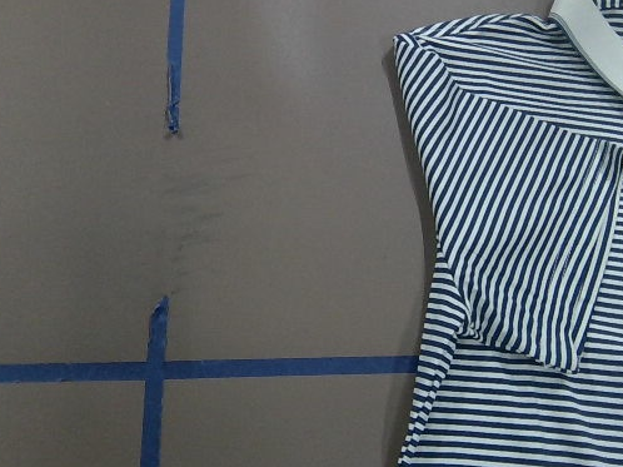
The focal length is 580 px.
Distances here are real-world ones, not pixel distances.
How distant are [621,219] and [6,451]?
0.392 meters

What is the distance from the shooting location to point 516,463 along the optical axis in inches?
12.67

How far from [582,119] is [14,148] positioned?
379 millimetres

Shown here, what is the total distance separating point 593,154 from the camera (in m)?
0.396

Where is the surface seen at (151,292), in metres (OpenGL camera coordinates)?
(-0.092, -0.034, -0.339)

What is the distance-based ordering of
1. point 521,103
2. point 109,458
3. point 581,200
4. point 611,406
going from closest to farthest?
point 109,458, point 611,406, point 581,200, point 521,103

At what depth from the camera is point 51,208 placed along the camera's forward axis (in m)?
0.351

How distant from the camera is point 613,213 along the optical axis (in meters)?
0.381

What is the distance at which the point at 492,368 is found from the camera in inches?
13.40

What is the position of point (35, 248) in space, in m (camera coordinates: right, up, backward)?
(-0.161, -0.009, -0.342)

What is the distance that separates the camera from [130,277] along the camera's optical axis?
0.341 m

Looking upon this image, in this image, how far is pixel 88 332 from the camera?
32.8 centimetres

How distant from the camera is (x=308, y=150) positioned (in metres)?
0.381

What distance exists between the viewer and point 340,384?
0.331 m

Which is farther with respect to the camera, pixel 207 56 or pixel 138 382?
pixel 207 56

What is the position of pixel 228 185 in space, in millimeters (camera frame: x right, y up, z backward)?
(-52, 30, -367)

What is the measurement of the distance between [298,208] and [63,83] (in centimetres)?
17.4

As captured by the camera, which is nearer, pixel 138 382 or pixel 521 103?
pixel 138 382

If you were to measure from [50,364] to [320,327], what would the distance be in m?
0.151

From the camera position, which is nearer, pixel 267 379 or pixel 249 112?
pixel 267 379

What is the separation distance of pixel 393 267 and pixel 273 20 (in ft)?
0.642

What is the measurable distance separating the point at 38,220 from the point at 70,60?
0.113 metres

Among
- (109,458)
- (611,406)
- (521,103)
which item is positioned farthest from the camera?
(521,103)
